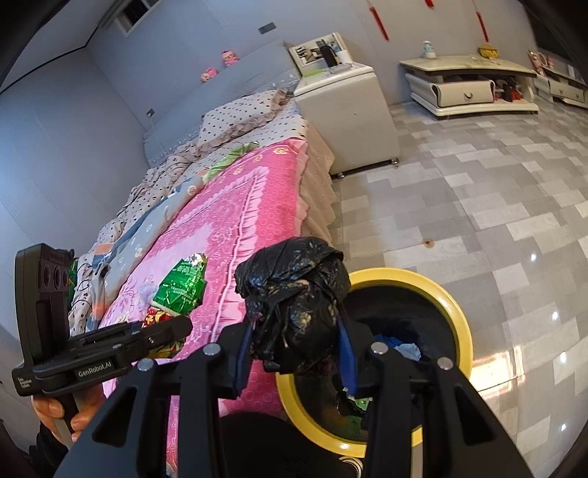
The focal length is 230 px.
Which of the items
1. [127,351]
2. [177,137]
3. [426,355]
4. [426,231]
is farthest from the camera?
[177,137]

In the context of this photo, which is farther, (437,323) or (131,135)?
(131,135)

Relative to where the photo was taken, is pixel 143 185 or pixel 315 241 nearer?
pixel 315 241

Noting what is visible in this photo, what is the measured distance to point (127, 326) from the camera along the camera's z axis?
0.168m

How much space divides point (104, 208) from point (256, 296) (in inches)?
97.18

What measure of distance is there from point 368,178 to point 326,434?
1266mm

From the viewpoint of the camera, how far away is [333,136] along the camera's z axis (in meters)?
1.115

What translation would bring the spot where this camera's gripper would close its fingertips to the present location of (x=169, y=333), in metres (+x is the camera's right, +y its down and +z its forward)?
(-0.098, 0.027, 0.019)

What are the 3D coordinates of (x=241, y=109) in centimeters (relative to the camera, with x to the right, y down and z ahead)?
(-40.2, -108.5, 145.1)

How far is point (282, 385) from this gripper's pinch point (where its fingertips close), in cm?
21.2

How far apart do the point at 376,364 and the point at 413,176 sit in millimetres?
1255

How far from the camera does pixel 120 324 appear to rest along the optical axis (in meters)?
0.169

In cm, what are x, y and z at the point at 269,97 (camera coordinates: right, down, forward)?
(-18.0, -115.6, 141.1)

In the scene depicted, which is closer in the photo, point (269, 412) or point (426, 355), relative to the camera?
point (269, 412)

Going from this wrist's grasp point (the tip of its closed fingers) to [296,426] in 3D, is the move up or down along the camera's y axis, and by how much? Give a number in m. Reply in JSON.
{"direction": "down", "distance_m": 0.190}

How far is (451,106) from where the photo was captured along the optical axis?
115.3cm

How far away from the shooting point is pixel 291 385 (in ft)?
0.907

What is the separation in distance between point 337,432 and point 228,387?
0.911ft

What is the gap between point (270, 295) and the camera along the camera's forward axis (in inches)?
4.08

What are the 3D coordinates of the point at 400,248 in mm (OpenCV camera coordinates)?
(438, -12, 857)

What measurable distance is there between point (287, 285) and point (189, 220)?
0.770 metres

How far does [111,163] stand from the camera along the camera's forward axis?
173.4 centimetres

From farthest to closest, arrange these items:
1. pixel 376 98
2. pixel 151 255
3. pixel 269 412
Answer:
1. pixel 376 98
2. pixel 151 255
3. pixel 269 412

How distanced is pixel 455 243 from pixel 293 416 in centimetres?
85.1

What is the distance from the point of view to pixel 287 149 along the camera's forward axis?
720mm

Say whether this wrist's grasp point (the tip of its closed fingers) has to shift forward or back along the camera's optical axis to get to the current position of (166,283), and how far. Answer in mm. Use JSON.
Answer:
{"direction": "forward", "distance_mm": 46}

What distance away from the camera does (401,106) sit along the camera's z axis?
1691mm
